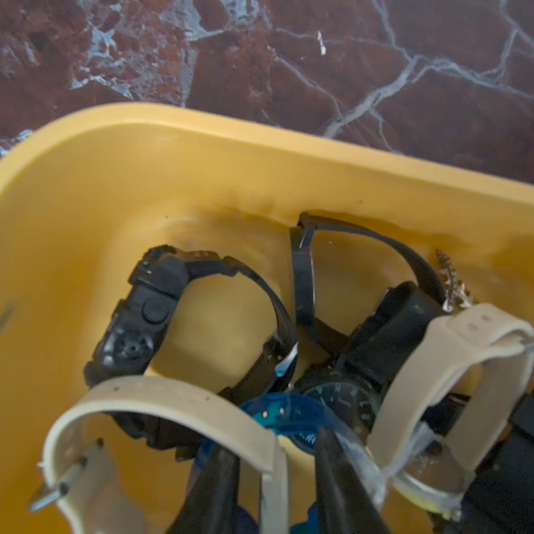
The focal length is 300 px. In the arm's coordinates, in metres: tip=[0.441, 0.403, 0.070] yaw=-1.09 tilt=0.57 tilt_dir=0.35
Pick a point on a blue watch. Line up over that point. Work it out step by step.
Blue watch: at (275, 412)
Going straight down, the gripper lands at: (277, 440)
Error right in the picture: about 0.001 m
Error up in the picture: about 0.003 m
Picture right, in the arm's axes = (cos(yaw), sin(yaw)) = (cos(-1.09), sin(-1.09)) = (0.462, -0.887)
Picture up, in the arm's axes = (-sin(yaw), cos(yaw)) = (0.887, 0.462)
Move = error right * picture right + error up * picture up = 0.001 * (0.462, -0.887) + 0.003 * (0.887, 0.462) = (0.003, 0.000) m
New position = tip + move = (0.441, 0.403) + (0.003, 0.000) = (0.444, 0.403) m
Length of the move = sqrt(0.003^2 + 0.000^2) = 0.003 m
Lined up before moving (within 0.02 m)? 0.003 < 0.02, so yes
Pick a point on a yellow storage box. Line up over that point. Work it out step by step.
Yellow storage box: at (43, 232)
Going straight down, the gripper lands at: (277, 440)
Error right in the picture: about -0.075 m
Error up in the picture: about 0.061 m
Picture right, in the arm's axes = (cos(yaw), sin(yaw)) = (cos(-1.09), sin(-1.09)) = (0.462, -0.887)
Picture up, in the arm's axes = (-sin(yaw), cos(yaw)) = (0.887, 0.462)
Move = error right * picture right + error up * picture up = -0.075 * (0.462, -0.887) + 0.061 * (0.887, 0.462) = (0.019, 0.095) m
New position = tip + move = (0.441, 0.403) + (0.019, 0.095) = (0.460, 0.498) m
Length of the move = sqrt(0.019^2 + 0.095^2) = 0.097 m
Lined up before moving (within 0.02 m)? 0.097 >= 0.02, so no
